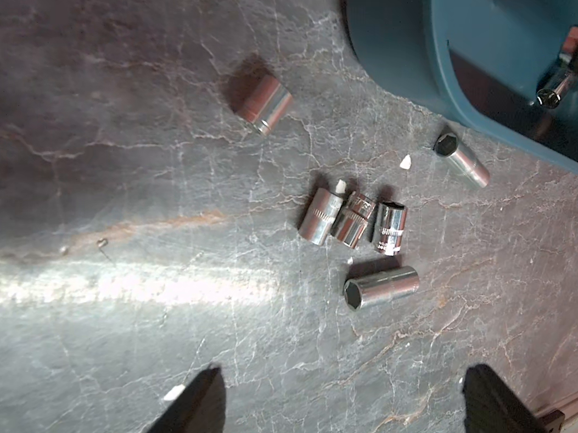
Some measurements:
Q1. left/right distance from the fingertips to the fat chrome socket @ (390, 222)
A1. 0.026 m right.

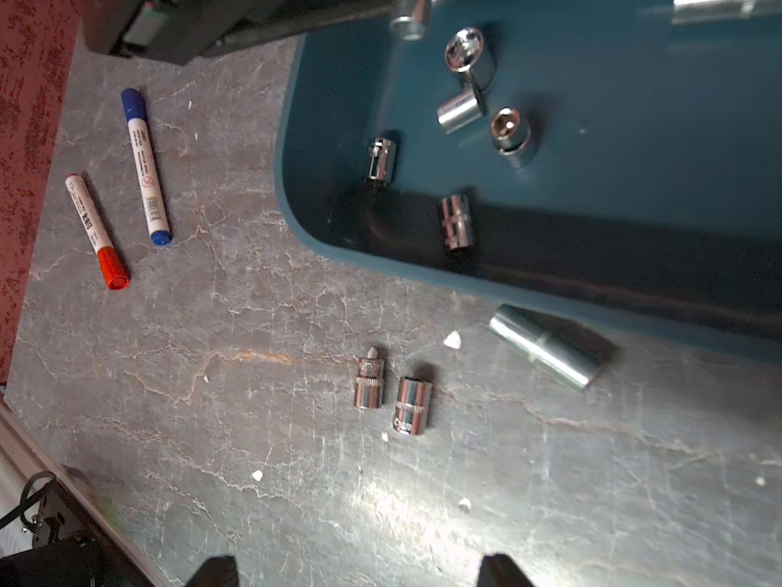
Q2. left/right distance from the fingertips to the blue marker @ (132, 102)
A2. 0.194 m left.

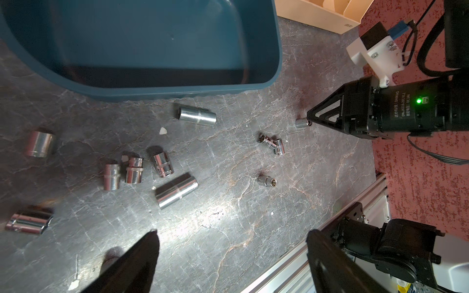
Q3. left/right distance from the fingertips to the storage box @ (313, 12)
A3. 0.157 m right.

